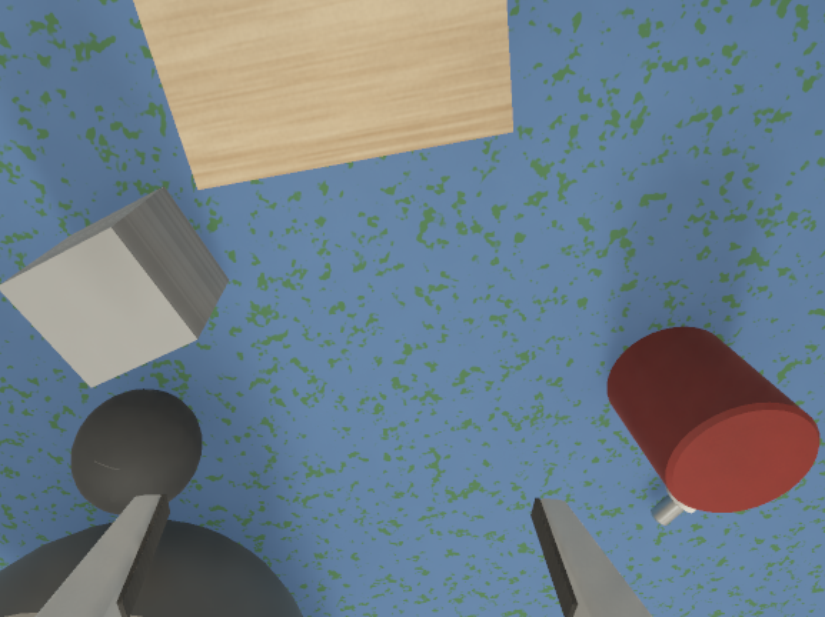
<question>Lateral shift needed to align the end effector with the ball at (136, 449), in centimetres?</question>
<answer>left: 7.1</answer>
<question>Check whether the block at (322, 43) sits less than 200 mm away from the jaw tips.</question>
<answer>yes</answer>
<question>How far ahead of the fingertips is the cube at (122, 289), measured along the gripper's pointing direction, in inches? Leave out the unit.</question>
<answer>1.3</answer>
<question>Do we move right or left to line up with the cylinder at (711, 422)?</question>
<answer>right</answer>
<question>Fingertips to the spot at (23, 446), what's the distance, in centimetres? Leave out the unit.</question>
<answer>16.1</answer>
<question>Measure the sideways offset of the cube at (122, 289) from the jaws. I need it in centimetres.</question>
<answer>left: 6.1</answer>
